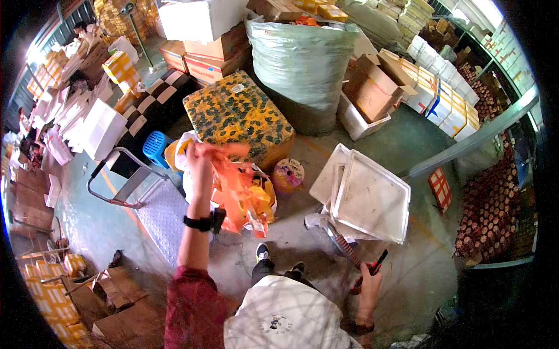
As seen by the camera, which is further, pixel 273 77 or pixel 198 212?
pixel 273 77

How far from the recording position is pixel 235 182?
52.0 centimetres

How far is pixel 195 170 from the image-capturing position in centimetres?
38.9

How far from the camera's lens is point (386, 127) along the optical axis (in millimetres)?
1842

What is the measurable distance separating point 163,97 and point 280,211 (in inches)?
58.57

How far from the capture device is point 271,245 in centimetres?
144.5

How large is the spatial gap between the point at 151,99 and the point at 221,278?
1669 millimetres

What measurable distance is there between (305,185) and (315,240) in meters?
0.455

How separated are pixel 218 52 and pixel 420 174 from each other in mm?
2155

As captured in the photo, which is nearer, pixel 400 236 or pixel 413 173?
pixel 400 236

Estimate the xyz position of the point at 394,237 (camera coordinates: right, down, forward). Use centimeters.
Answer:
(76.7, 42.0, 89.6)

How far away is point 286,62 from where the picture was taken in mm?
995

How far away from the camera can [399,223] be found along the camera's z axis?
954 millimetres

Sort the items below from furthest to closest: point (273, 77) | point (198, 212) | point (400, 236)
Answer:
point (273, 77), point (400, 236), point (198, 212)

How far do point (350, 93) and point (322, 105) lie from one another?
0.571 meters

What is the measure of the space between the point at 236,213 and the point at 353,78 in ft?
5.648

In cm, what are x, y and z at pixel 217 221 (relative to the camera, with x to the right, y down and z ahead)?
(-14.5, 12.9, 43.1)

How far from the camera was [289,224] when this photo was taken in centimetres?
141.6

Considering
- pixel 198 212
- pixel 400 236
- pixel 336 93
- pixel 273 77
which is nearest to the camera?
pixel 198 212

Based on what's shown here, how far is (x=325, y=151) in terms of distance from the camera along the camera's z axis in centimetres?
157.8

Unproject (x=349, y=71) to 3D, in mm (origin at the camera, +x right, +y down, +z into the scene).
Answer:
(792, -1059, 1554)

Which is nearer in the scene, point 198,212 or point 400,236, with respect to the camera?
point 198,212

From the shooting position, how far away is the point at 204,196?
39.4 centimetres
